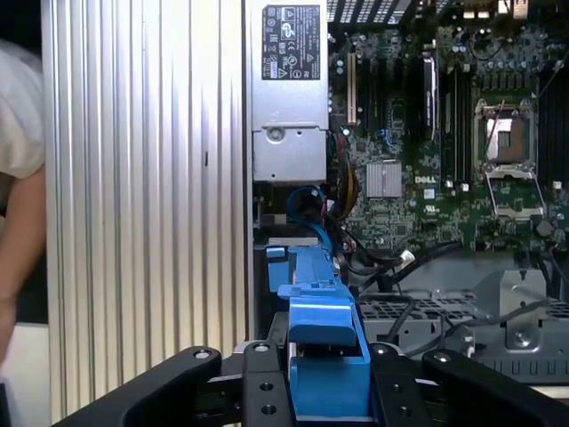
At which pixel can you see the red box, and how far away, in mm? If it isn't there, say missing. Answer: missing
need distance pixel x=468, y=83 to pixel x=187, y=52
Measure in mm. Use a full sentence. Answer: The 3D distance between pixel x=468, y=83 and pixel x=187, y=52 comes to 363mm.
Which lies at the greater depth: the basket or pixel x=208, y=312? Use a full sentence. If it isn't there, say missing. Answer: missing
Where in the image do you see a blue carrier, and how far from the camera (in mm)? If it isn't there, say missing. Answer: x=324, y=351, 110mm
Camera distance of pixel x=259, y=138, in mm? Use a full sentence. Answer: Along the camera's viewing axis, pixel x=259, y=138 is 301mm out.
